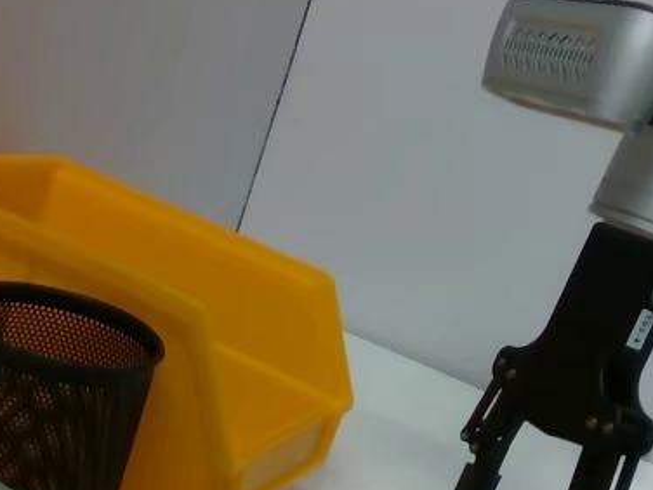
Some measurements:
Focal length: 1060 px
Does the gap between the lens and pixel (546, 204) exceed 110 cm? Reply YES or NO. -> NO
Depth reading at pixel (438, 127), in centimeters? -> 87.1
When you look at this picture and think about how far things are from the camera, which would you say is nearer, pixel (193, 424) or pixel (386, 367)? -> pixel (193, 424)
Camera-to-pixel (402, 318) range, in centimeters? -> 89.6
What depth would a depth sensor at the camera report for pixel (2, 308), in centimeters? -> 43.3
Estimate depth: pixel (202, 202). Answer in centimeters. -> 85.0
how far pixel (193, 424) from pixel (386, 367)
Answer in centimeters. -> 42.5
